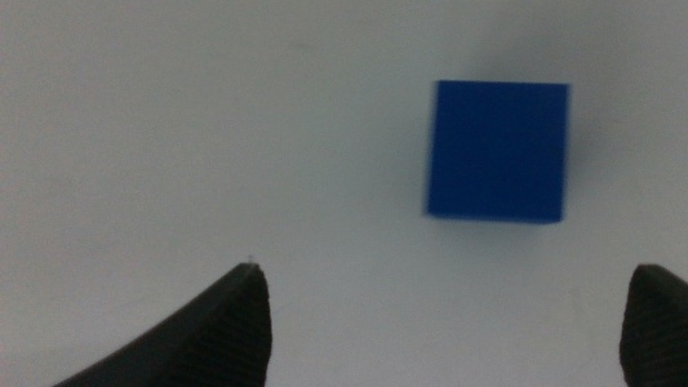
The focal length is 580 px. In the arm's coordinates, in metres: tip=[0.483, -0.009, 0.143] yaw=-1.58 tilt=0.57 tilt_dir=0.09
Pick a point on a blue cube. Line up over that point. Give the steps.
Blue cube: pixel (500, 121)
Where the gripper would land: (448, 299)
Gap right in the image ≈ 0.020 m
Gap up in the image ≈ 0.062 m
Image right, in the arm's axes = (cos(yaw), sin(yaw)) = (cos(-1.58), sin(-1.58)) = (-0.009, -1.000)
Image up, in the arm's axes = (-sin(yaw), cos(yaw)) = (1.000, -0.009)
Move = gap right * image right + gap up * image up = 0.020 * (-0.009, -1.000) + 0.062 * (1.000, -0.009) = (0.062, -0.021) m
Goal = tip + move = (0.483, -0.009) + (0.062, -0.021) = (0.545, -0.030) m
Length of the move = sqrt(0.062^2 + (-0.021)^2) = 0.065 m
Lined up already (within 0.02 m)? 0.065 >= 0.02, so no
